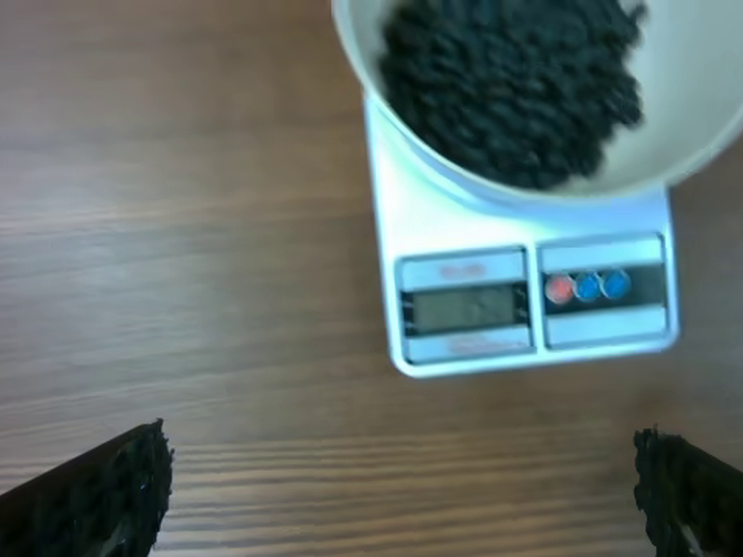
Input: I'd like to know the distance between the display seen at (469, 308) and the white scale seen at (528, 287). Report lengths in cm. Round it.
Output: 3
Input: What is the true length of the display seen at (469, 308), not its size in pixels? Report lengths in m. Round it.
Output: 0.05
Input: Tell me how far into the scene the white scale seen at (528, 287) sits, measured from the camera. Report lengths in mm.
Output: 260
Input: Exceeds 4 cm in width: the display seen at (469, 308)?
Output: no
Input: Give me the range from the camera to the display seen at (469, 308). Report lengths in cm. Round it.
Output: 26
